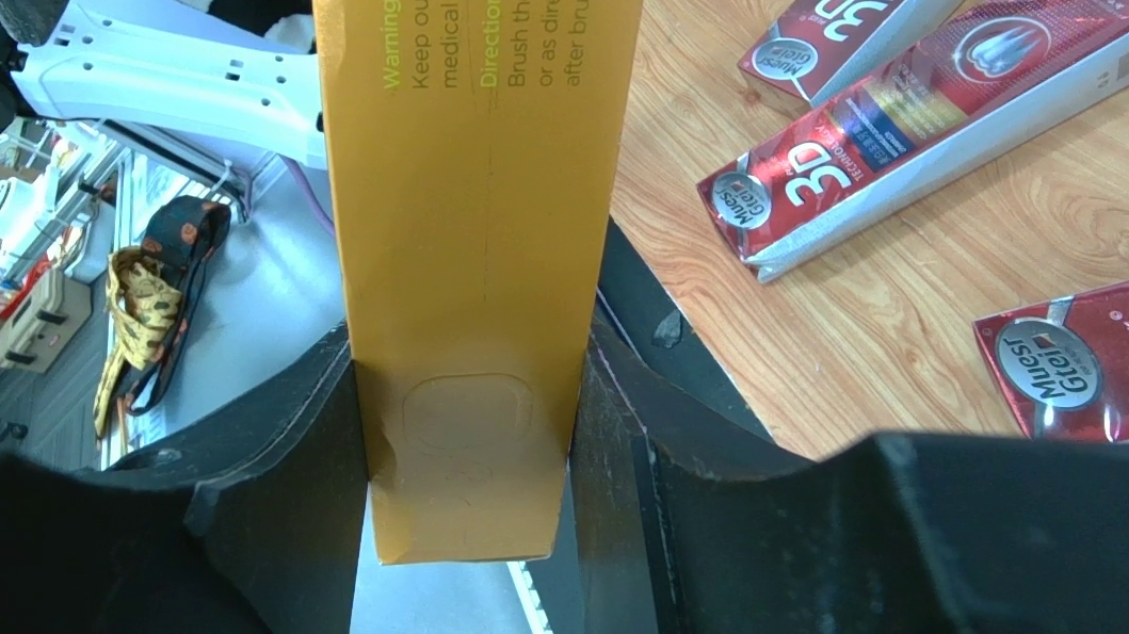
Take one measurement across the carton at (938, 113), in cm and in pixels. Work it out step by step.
Physical size ≈ 6.5 cm
Edge pixels: (904, 52), (970, 169)
Apparent size = √((970 − 904)² + (169 − 52)²) = 134 px
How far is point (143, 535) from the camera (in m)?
0.049
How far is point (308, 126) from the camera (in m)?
0.429
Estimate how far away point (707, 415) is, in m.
0.090
